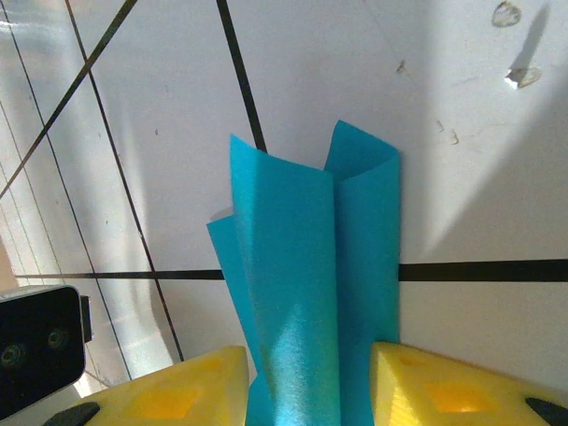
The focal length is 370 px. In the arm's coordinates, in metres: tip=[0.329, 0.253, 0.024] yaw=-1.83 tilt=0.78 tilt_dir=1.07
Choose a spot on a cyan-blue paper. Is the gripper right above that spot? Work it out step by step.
Cyan-blue paper: pixel (312, 238)
Where the gripper would land: (306, 364)
Offset right in the image ≈ 0.006 m
Offset up in the image ≈ 0.036 m
Image right, in the arm's axes = (cos(yaw), sin(yaw)) = (cos(-1.83), sin(-1.83)) = (-0.256, -0.967)
Image up, in the arm's axes = (-sin(yaw), cos(yaw)) = (0.967, -0.256)
Move = offset right · image right + offset up · image up = 0.006 · (-0.256, -0.967) + 0.036 · (0.967, -0.256) = (0.033, -0.015) m
Goal = tip + move = (0.329, 0.253) + (0.033, -0.015) = (0.362, 0.238) m
Distance to move = √(0.033² + (-0.015)²) = 0.036 m
Lined up (within 0.02 m)? 0.036 ≥ 0.02, so no
